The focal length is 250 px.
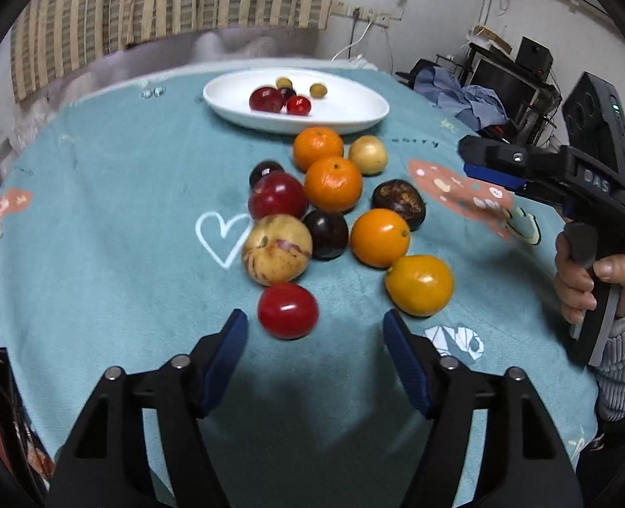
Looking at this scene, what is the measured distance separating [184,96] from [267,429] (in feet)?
1.460

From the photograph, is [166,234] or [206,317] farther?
[166,234]

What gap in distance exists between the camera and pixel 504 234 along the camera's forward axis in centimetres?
20.4

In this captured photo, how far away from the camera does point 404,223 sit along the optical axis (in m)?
0.145

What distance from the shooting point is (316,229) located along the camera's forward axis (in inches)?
5.82

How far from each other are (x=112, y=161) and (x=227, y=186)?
0.510 feet

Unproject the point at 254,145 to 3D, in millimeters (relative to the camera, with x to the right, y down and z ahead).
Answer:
(-59, -109, 232)

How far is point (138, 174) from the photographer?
0.611 feet

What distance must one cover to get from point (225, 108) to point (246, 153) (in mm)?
57

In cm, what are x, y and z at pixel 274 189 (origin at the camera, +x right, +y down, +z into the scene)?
(-2.3, -3.9, 14.8)

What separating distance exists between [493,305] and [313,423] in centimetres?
15.3

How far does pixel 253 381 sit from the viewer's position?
109 mm

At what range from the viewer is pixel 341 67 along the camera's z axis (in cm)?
50.2

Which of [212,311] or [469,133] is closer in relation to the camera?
[212,311]

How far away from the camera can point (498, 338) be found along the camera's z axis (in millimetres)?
135

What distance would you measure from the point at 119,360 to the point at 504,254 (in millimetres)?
307

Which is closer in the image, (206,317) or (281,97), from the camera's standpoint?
(206,317)

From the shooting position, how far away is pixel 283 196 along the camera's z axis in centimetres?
14.9

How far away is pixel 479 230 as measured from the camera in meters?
0.200

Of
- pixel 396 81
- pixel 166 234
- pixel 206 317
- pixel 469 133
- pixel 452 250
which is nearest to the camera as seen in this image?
pixel 206 317

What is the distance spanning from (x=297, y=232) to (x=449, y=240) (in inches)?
5.24

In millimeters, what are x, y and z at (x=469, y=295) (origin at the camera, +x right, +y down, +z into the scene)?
(115, 31, 155)

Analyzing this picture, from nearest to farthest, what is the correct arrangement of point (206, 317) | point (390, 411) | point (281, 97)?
point (390, 411) → point (206, 317) → point (281, 97)
